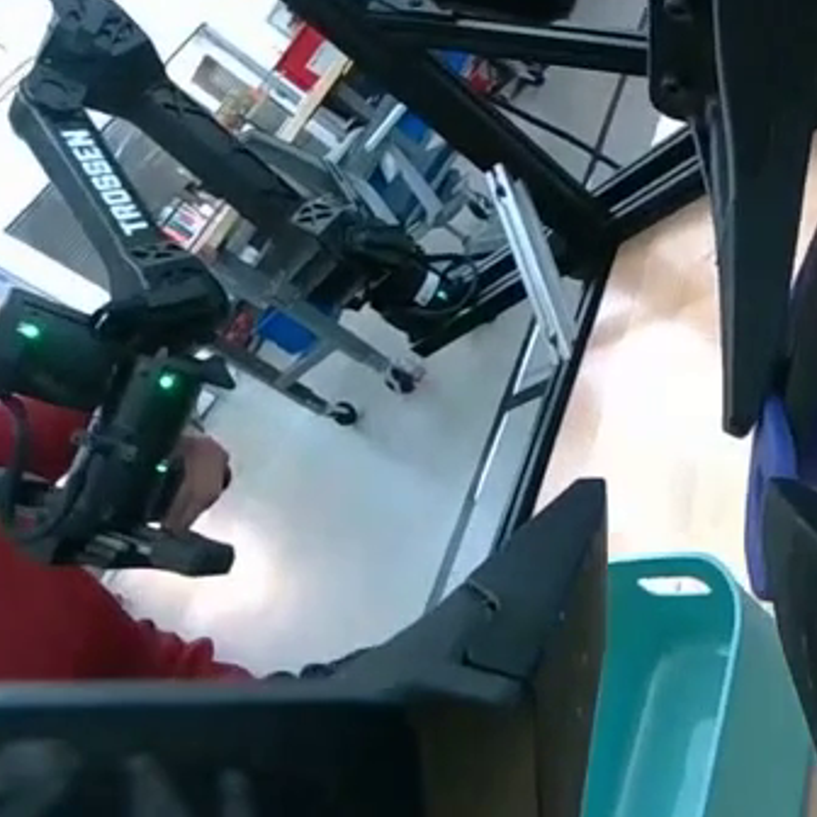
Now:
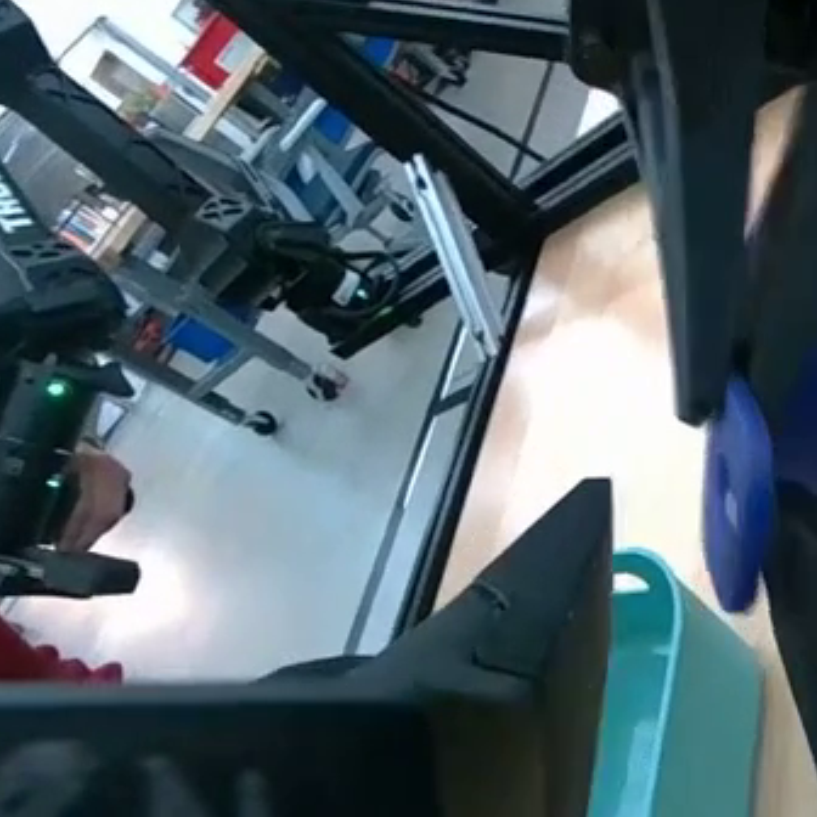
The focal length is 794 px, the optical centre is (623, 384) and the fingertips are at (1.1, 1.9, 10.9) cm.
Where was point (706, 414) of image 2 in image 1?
[747, 427]
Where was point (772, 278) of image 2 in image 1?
[813, 303]
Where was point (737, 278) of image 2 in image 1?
[780, 303]
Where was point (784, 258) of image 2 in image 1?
out of view
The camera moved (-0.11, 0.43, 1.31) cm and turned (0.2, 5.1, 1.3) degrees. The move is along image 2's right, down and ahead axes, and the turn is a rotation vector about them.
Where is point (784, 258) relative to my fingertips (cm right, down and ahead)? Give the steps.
Same point in image 1: out of view, so can't triangulate
Depth ≈ 11.0 cm
Right of the camera = (x - centre x) · depth / focal length = (784 - 623) · 11.0 / 794 = 2.2 cm
Down from the camera = (y - centre y) · depth / focal length = (258 - 384) · 11.0 / 794 = -1.7 cm
Offset = (right, down, depth) - fingertips = (2.2, -1.7, 11.0) - (1.1, 1.9, 10.9) = (1.1, -3.6, 0.1) cm
If I closed now, would that point be between the fingertips? no
